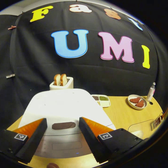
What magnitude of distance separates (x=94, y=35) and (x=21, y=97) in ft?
3.518

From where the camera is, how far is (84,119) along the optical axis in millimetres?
143

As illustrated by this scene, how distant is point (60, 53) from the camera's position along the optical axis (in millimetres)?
567

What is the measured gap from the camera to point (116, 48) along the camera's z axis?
0.531 metres

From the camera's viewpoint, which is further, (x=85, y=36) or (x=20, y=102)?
(x=20, y=102)

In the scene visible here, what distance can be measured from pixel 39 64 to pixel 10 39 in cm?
55.9

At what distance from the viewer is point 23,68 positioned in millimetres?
571

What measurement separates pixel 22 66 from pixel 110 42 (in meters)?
0.898

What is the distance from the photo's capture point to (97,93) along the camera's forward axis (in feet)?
2.267

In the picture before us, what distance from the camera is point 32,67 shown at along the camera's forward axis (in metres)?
0.590

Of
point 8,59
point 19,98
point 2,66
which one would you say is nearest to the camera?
point 2,66

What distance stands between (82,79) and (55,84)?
289mm

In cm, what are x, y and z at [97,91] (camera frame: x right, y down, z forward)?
(12.9, 7.7, 68.4)

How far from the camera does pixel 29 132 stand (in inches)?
2.52

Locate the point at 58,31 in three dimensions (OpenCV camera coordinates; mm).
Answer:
(-178, -532, 484)

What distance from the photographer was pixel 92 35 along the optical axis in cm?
50.9

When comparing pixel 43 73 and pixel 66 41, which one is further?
pixel 43 73
